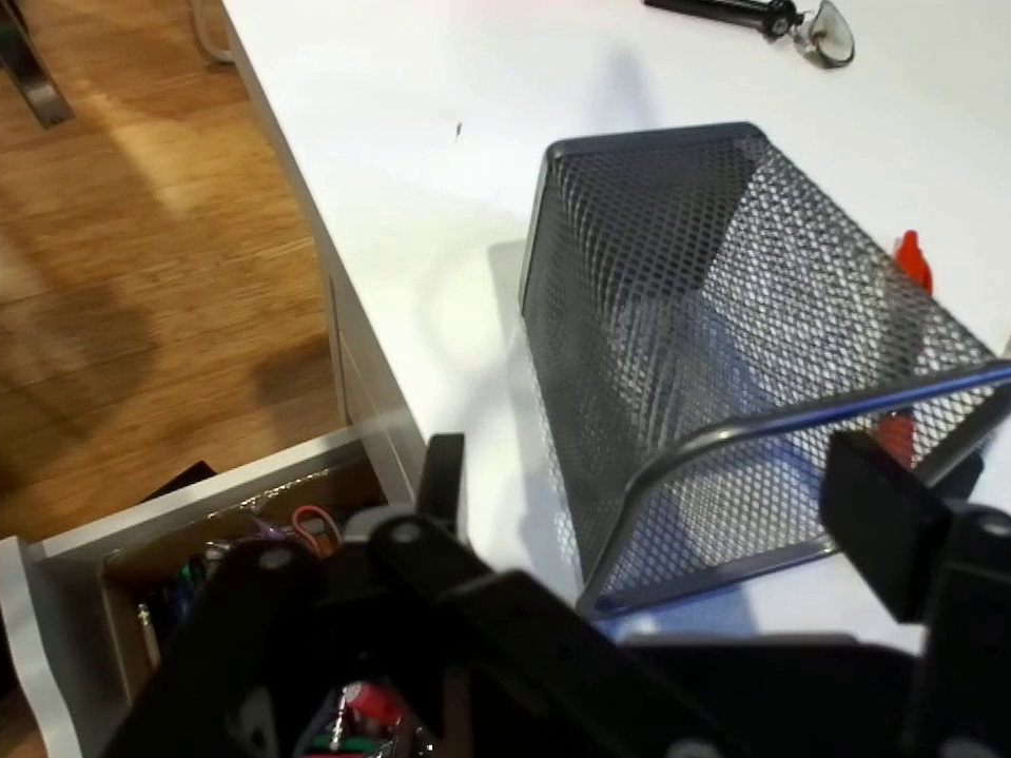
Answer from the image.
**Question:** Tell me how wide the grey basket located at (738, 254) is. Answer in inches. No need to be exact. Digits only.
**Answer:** 5

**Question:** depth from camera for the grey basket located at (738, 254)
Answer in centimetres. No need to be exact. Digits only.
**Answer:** 22

